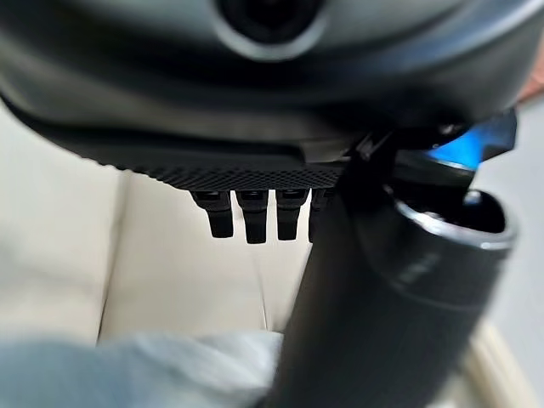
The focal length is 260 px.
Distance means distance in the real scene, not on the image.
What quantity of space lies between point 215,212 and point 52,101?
0.305 feet

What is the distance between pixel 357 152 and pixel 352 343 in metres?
0.049

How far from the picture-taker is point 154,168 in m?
0.070

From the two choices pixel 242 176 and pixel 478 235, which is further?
pixel 242 176

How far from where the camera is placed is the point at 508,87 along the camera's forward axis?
51mm

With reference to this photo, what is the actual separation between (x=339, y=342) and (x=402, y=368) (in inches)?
0.63

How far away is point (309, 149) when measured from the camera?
62mm

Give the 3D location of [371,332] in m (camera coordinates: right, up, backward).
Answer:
(0.022, -0.029, -0.064)

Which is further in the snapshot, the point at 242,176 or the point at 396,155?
the point at 242,176

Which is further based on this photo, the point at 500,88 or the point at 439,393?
the point at 439,393

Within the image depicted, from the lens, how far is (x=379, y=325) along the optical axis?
63mm

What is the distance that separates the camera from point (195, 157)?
65mm

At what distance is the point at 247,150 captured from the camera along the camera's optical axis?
0.062m

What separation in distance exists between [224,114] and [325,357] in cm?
6.8

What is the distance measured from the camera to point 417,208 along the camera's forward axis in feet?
0.201

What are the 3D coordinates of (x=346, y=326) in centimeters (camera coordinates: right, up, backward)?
(1.6, -2.9, -6.7)

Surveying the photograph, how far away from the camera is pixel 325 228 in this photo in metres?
0.073

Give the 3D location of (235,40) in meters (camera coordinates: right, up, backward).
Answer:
(-0.008, 0.030, -0.044)

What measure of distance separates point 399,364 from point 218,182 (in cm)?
7.3

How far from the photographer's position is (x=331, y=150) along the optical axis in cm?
6.3
